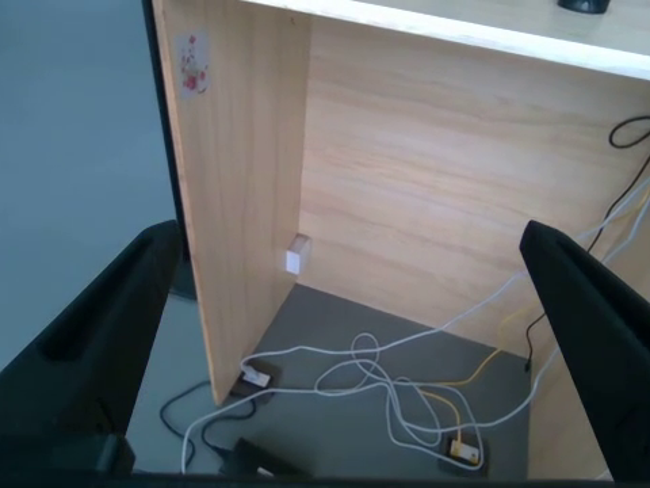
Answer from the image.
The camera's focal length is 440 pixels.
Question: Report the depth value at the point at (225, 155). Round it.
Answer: approximately 0.79 metres

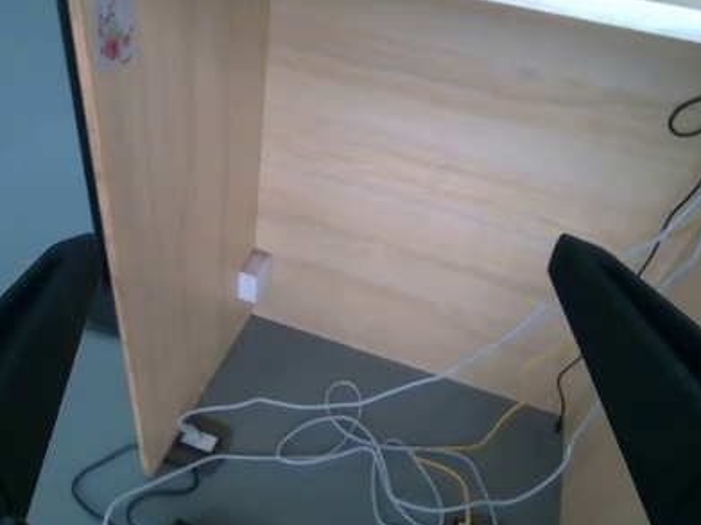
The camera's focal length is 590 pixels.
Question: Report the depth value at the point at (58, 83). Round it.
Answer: approximately 2.12 metres

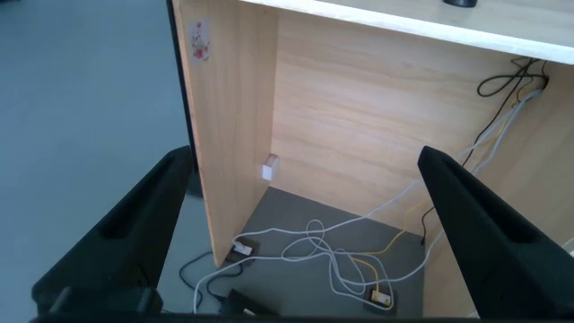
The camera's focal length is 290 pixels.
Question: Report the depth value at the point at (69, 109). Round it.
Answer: approximately 1.88 metres

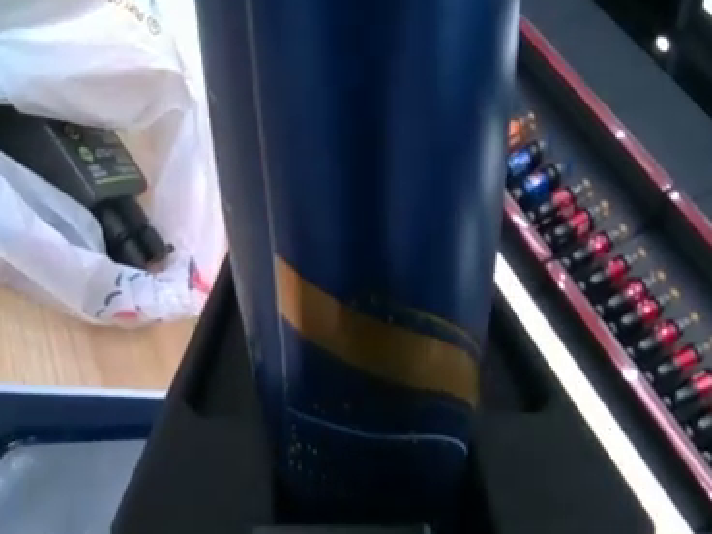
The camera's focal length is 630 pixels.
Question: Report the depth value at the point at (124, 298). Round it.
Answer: approximately 0.27 metres

